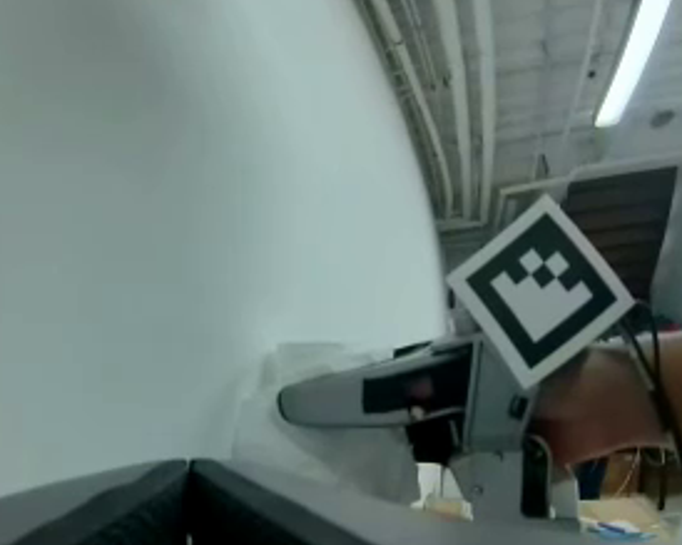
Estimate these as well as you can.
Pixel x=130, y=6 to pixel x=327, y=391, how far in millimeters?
Approximately 255 mm.
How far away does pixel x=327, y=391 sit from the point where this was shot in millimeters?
Maybe 209 mm.
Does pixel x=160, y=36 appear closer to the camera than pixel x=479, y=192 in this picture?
yes
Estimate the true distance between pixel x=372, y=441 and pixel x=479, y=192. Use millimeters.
My estimate is 3375 mm.
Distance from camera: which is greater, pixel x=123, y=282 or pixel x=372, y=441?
Farther: pixel x=372, y=441
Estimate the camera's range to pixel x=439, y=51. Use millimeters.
1748 mm or so.
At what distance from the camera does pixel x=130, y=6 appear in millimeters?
Looks like 173 mm.
